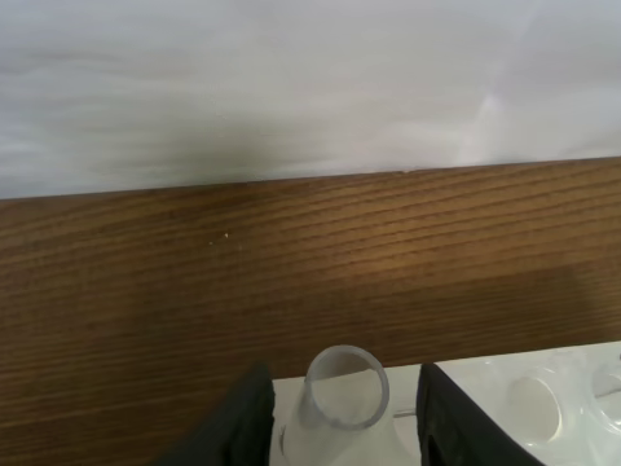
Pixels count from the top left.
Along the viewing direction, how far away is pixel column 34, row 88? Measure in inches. It's roughly 7.9 in from the lens.
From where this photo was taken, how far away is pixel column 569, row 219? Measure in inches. 9.9 in.
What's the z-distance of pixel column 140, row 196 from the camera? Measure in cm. It's 26.2 cm away.
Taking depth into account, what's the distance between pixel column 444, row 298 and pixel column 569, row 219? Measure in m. Estimated: 0.105 m.
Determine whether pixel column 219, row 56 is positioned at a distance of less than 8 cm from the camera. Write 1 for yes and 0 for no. 0
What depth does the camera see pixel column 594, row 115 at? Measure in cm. I'd say 24.2 cm.
